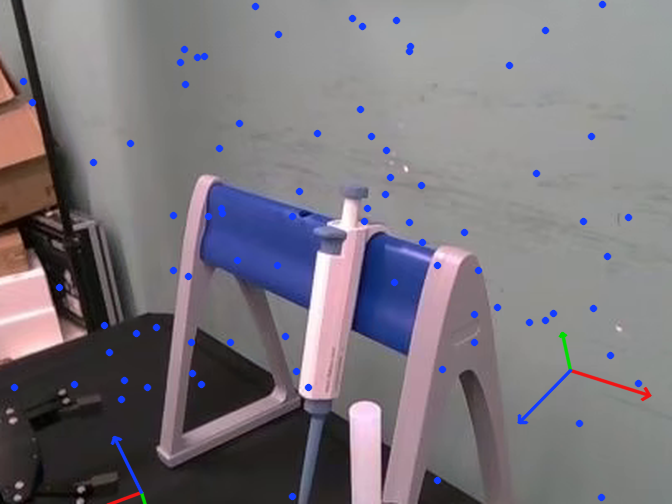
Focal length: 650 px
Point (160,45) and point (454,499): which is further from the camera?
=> point (160,45)
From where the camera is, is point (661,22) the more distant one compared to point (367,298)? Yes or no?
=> yes
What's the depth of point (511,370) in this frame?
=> about 85.7 cm
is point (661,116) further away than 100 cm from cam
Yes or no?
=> no
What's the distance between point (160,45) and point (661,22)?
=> about 96.4 cm
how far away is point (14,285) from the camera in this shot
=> about 171.3 cm
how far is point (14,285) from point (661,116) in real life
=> about 160.8 cm
